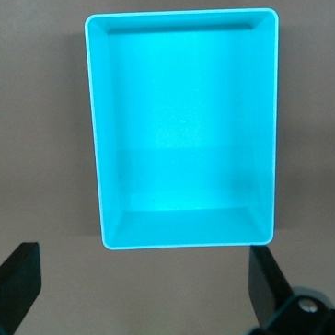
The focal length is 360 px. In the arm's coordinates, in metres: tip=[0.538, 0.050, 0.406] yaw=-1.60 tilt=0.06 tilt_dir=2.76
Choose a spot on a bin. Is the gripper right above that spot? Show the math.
Bin: pixel (99, 140)
Going straight down, the gripper lands at: (167, 117)
Error right in the image: about -0.090 m
Error up in the image: about -0.016 m
Image right, in the arm's axes = (cos(yaw), sin(yaw)) = (cos(-1.60), sin(-1.60)) = (-0.029, -1.000)
Image up, in the arm's axes = (-sin(yaw), cos(yaw)) = (1.000, -0.029)
Move = error right * image right + error up * image up = -0.090 * (-0.029, -1.000) + (-0.016) * (1.000, -0.029) = (-0.013, 0.090) m
Target = tip + move = (0.538, 0.050) + (-0.013, 0.090) = (0.525, 0.140) m
Length of the move = sqrt((-0.013)^2 + 0.090^2) = 0.091 m
Lined up (within 0.02 m)? 0.091 >= 0.02, so no
